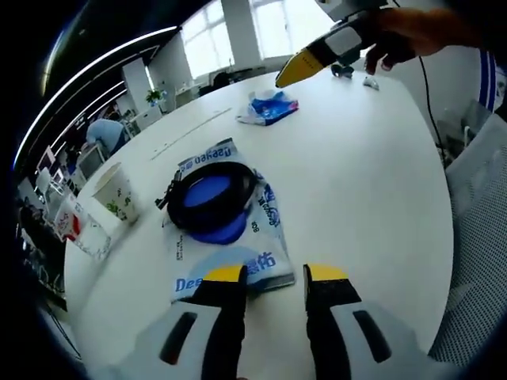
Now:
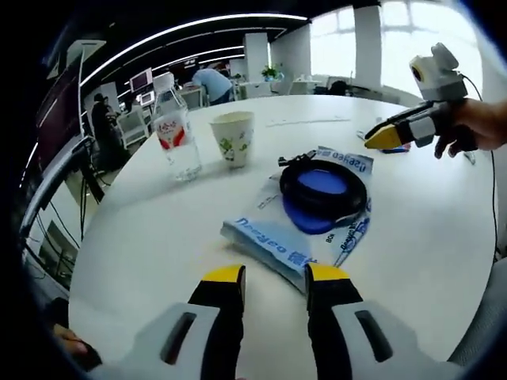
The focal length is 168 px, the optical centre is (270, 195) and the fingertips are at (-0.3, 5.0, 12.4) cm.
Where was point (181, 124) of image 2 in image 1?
[72, 212]
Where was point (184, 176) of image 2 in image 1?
[102, 254]
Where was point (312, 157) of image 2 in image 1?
[181, 178]
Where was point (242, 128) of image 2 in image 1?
[117, 184]
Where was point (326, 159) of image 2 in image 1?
[192, 170]
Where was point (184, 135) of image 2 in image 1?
[78, 220]
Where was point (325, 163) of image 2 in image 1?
[195, 173]
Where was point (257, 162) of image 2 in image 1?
[148, 205]
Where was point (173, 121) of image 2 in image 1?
[64, 213]
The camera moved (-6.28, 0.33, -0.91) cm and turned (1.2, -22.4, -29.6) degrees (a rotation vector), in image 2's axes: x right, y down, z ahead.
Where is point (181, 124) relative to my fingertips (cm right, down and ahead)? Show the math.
Same point in image 1: (72, 212)
Lens distortion: too large to triangulate
Depth: about 20.1 cm
Right of the camera: about -12.7 cm
Down from the camera: about -10.1 cm
From the fingertips = (right, down, depth) - fingertips = (-12.7, -10.1, 20.1) - (-0.3, 5.0, 12.4) = (-12.4, -15.1, 7.7) cm
Would closing now pinch that exact spot? no
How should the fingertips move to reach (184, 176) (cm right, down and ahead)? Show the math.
Same point in image 1: (102, 254)
Lens distortion: too large to triangulate
Depth: about 25.0 cm
Right of the camera: about -14.3 cm
Down from the camera: about -3.2 cm
From the fingertips = (right, down, depth) - fingertips = (-14.3, -3.2, 25.0) - (-0.3, 5.0, 12.4) = (-14.0, -8.2, 12.6) cm
Would closing now pinch that exact spot? no
